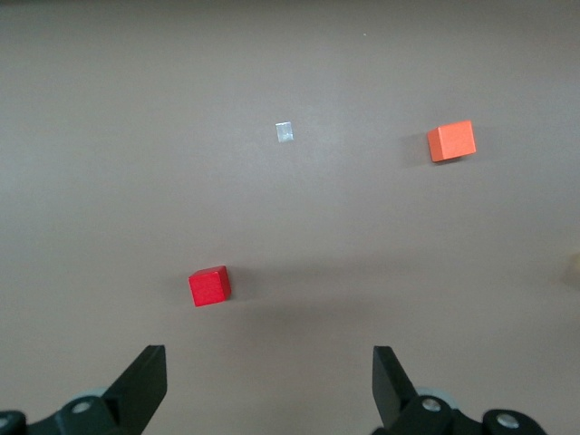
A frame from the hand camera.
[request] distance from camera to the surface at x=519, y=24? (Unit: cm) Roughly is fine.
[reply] I'd estimate 54 centimeters.
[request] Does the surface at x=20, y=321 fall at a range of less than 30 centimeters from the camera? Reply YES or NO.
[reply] NO
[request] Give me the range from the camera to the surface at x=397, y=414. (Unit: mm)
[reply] 116 millimeters.
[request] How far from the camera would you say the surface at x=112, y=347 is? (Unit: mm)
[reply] I'd estimate 601 millimeters.
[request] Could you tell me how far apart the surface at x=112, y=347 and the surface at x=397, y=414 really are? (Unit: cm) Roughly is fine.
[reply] 62 centimeters or so.
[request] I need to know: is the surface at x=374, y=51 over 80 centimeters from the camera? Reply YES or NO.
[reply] NO
